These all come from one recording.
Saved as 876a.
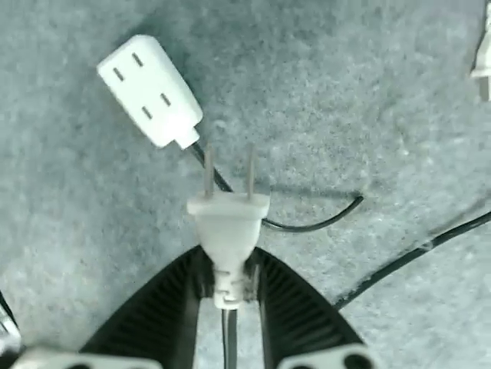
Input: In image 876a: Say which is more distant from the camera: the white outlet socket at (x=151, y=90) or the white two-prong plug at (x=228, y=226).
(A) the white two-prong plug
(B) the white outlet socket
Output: (B)
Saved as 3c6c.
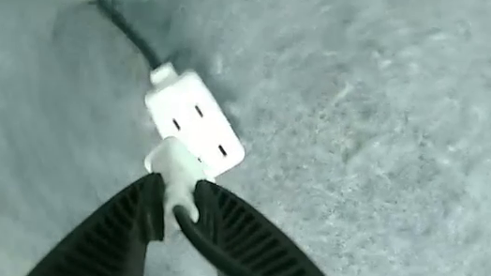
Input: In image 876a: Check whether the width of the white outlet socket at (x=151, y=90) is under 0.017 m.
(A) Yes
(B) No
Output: (B)
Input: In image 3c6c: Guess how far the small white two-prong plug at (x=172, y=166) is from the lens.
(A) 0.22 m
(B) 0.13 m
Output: (B)
